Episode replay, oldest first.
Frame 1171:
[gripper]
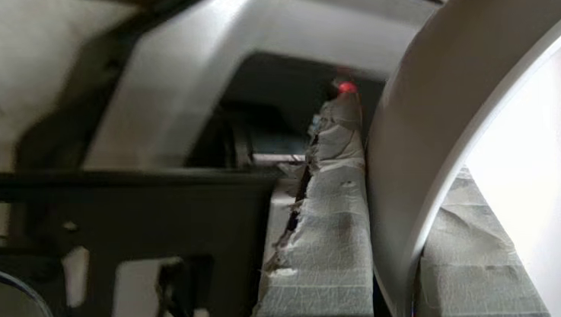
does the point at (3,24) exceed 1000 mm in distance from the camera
Nope.
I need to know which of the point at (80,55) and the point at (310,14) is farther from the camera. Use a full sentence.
Of the point at (80,55) and the point at (310,14), the one with the larger depth is the point at (80,55).
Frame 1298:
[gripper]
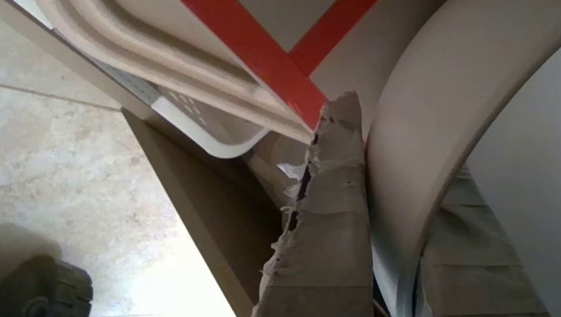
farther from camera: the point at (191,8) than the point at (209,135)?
Nope.
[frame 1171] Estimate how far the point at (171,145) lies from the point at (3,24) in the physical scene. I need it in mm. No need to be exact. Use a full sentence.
Measured point to point, the point at (3,24) and the point at (171,145) are 268 mm apart.
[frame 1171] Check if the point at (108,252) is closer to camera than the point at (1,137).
Yep.
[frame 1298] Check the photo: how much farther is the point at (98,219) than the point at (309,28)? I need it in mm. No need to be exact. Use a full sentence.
Measured from the camera, the point at (98,219) sits behind the point at (309,28) by 570 mm.
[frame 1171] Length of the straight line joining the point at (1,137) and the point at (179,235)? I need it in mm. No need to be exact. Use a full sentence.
distance from the point at (1,137) to the point at (179,235) is roughly 445 mm
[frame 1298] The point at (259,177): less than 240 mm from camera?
Nope.
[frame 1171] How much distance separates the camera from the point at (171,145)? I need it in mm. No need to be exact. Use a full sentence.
From where the picture was taken, the point at (171,145) is about 464 mm away.
